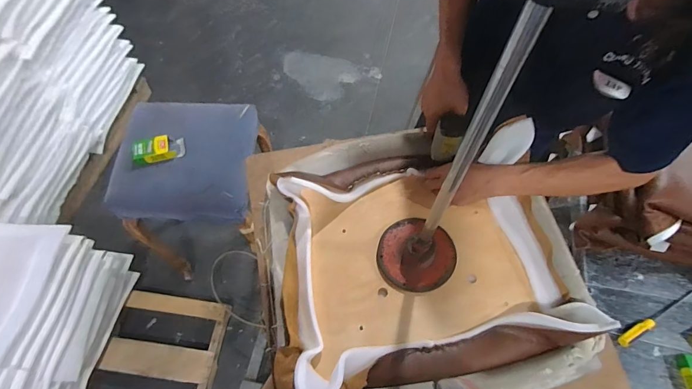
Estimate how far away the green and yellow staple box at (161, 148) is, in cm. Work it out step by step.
Edge pixels: (131, 155), (185, 144)
True size ≈ 17.9 cm
Size in the image = √((185 - 131)² + (155 - 144)²) = 55 px
Focal length ≈ 370 px
Depth = focal length · true size / size in the image = 370 · 17.9 / 55 = 120.4 cm
